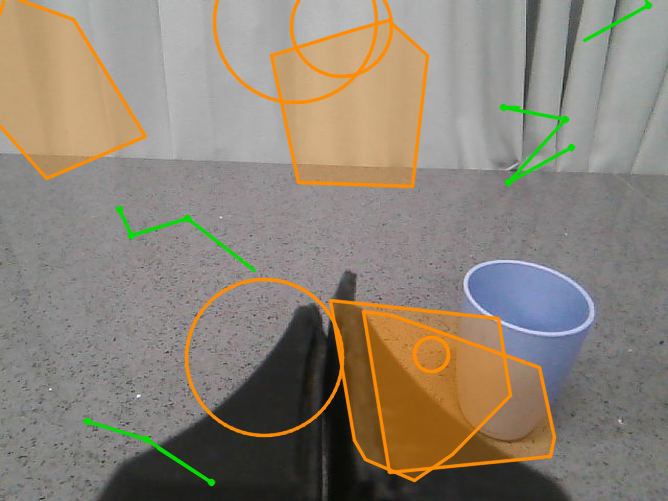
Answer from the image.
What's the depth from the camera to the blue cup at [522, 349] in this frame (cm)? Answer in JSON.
{"estimate_cm": 30.1}
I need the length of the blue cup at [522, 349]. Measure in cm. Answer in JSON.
{"estimate_cm": 12.1}
